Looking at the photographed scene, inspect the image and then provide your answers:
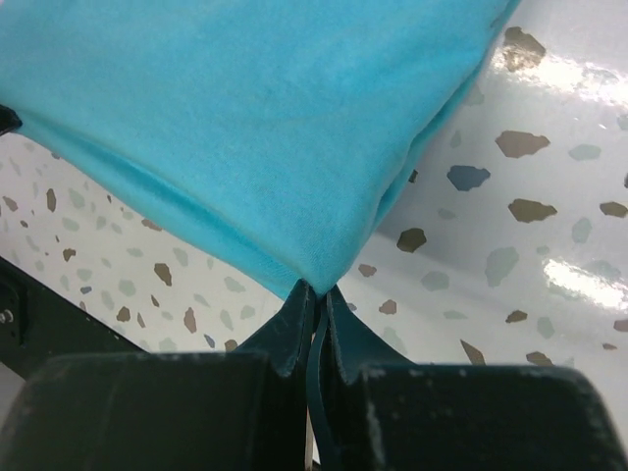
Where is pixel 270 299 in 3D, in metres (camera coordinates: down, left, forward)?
(0.038, 0.034, 0.252)

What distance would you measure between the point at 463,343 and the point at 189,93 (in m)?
0.181

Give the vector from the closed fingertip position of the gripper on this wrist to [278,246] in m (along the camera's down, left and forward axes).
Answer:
(-0.016, 0.014, -0.012)

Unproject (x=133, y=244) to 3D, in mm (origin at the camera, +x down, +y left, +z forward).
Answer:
(2, 144, 293)

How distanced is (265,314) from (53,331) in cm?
25.0

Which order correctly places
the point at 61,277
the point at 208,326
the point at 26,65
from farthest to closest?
the point at 61,277 → the point at 208,326 → the point at 26,65

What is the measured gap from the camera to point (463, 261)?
0.195 metres

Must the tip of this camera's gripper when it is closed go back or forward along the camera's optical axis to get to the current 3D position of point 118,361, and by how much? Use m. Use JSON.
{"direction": "back", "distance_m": 0.116}

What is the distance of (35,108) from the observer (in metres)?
0.170

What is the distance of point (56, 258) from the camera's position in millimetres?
340

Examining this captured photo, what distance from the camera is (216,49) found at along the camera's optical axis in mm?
164

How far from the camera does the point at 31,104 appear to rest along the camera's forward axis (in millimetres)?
171

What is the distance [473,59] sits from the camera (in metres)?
0.157

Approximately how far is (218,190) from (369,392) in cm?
12.5

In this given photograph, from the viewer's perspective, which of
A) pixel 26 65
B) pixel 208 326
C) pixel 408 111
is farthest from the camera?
pixel 208 326

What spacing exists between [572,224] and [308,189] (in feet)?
0.399

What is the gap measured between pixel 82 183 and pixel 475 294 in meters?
0.294

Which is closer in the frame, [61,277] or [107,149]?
[107,149]

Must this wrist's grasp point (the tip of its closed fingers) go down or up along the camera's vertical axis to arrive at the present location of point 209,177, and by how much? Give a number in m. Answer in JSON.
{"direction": "up", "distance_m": 0.042}

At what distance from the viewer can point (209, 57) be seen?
164 millimetres

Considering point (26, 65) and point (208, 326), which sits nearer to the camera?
point (26, 65)

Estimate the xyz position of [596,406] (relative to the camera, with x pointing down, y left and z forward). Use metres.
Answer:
(0.014, -0.023, 0.031)

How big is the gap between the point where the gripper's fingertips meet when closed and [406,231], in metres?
0.074

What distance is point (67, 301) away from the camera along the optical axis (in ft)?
1.148

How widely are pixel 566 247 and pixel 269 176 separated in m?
0.137

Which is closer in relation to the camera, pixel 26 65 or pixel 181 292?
pixel 26 65

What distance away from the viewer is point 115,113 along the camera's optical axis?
161mm
